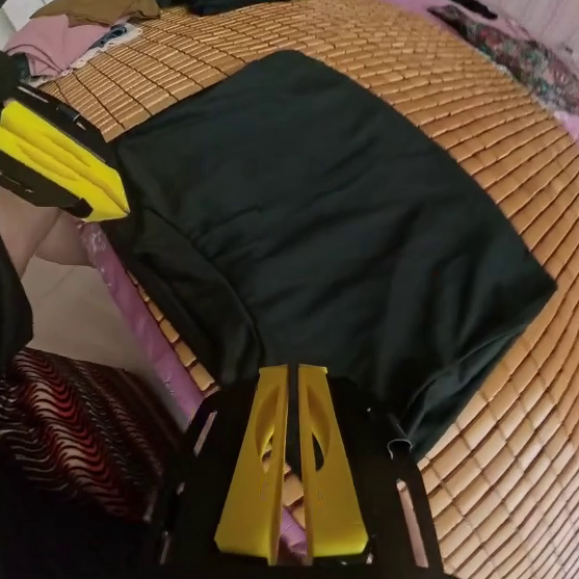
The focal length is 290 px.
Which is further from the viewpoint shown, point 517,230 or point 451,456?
point 517,230

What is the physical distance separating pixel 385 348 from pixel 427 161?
0.228 m

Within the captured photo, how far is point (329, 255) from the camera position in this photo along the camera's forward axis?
0.256 meters

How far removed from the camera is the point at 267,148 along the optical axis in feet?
0.978

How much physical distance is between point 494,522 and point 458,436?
0.108 meters

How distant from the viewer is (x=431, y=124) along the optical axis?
34.9cm

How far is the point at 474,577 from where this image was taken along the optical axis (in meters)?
0.153

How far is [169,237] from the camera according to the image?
26.1 cm

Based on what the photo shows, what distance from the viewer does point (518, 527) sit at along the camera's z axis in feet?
0.563

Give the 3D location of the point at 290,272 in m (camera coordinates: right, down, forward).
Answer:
(0.001, -0.014, 0.249)

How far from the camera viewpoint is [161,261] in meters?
0.254

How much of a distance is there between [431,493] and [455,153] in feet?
1.294

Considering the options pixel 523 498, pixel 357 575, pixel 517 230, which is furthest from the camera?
pixel 517 230

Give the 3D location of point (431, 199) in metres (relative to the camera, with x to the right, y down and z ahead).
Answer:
(0.147, -0.102, 0.286)

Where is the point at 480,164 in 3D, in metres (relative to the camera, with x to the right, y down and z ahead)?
(0.247, -0.181, 0.331)

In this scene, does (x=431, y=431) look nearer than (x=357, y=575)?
No

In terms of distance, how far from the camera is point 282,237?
0.261 m

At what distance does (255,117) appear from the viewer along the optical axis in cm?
31.5

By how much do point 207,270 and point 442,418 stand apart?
0.237 meters

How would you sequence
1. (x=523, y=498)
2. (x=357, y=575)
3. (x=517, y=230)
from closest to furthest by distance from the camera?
(x=357, y=575) < (x=523, y=498) < (x=517, y=230)

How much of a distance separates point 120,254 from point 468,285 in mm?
337

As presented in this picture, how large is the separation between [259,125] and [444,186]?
21.2 cm

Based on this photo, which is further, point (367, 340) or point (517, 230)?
point (517, 230)
